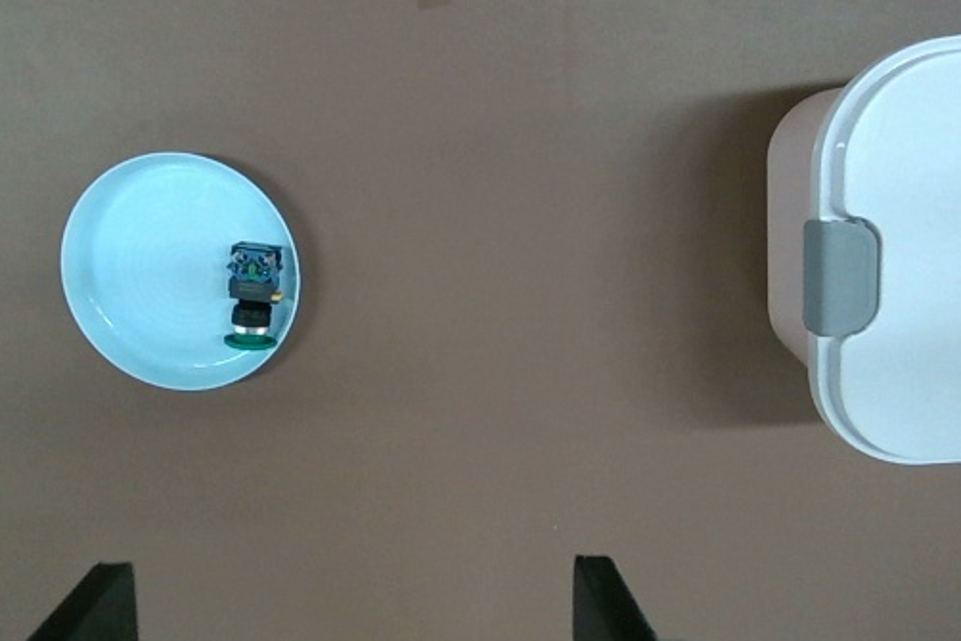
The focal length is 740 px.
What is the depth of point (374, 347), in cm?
58.7
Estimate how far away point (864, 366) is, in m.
0.409
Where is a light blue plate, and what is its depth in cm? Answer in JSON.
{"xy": [142, 265], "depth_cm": 58.1}
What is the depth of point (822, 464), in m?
0.584
